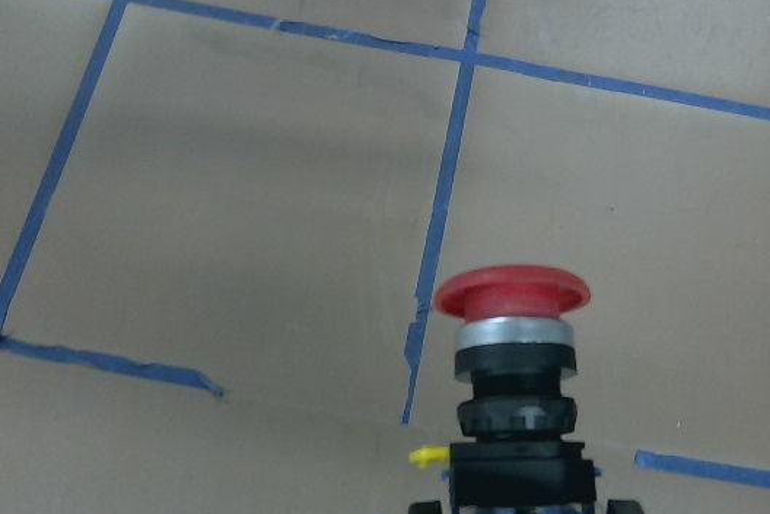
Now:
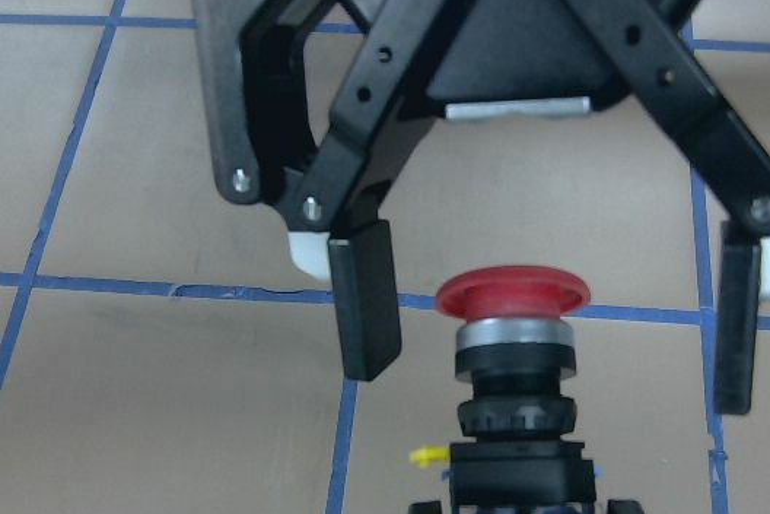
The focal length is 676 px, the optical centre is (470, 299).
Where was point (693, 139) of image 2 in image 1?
moved
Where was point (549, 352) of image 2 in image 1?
moved
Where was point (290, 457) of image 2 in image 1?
[391, 195]
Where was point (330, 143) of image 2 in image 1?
moved
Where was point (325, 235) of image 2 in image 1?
moved
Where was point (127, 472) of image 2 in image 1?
[224, 188]
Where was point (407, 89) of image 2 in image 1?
moved
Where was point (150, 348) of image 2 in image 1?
[251, 75]
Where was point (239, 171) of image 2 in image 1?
moved
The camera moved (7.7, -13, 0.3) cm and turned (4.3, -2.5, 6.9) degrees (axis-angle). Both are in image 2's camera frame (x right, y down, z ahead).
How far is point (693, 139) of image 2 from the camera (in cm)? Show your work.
Same point in image 1: it moved, so can't triangulate
Depth by eye ≈ 12.6 cm
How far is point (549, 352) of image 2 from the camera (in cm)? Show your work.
Same point in image 1: it moved, so can't triangulate
Depth by eye ≈ 15.3 cm
